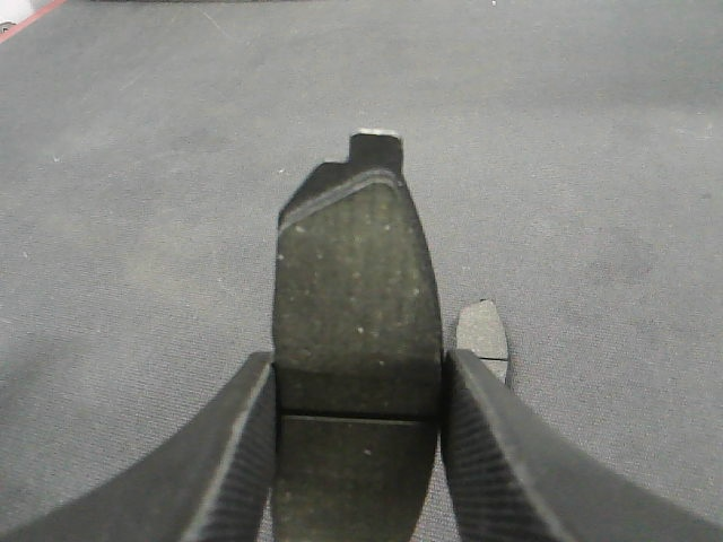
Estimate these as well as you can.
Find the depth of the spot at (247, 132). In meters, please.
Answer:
The depth is 0.623 m.
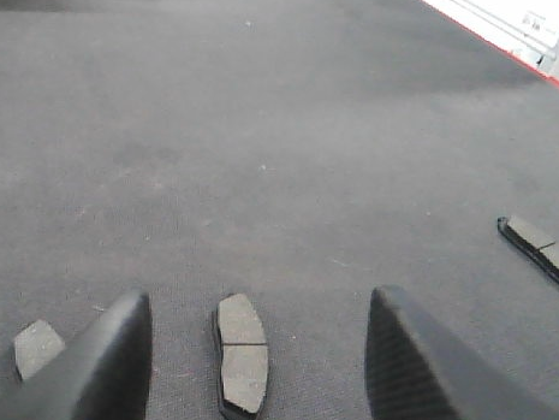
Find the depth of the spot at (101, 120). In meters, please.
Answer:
The depth is 0.640 m.
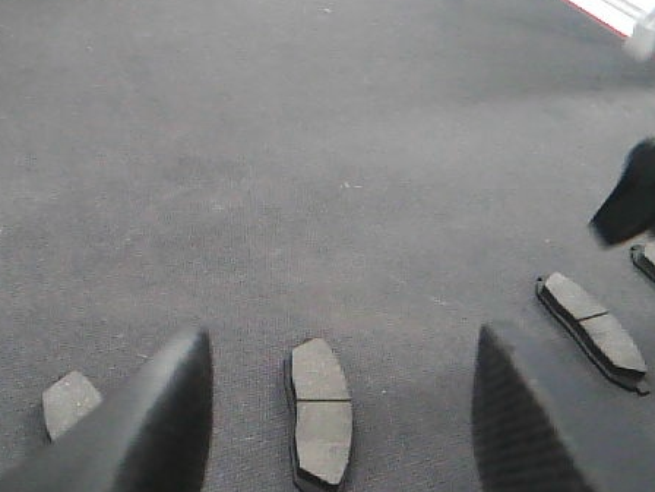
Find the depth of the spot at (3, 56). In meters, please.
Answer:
The depth is 0.708 m.
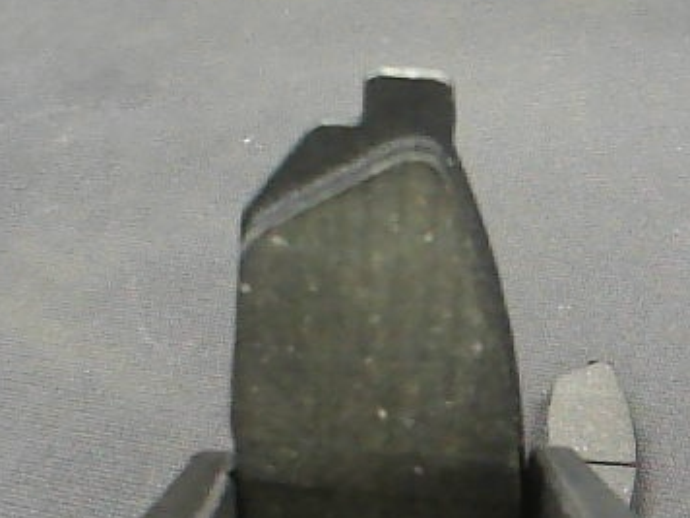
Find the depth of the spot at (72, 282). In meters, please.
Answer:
The depth is 0.502 m.
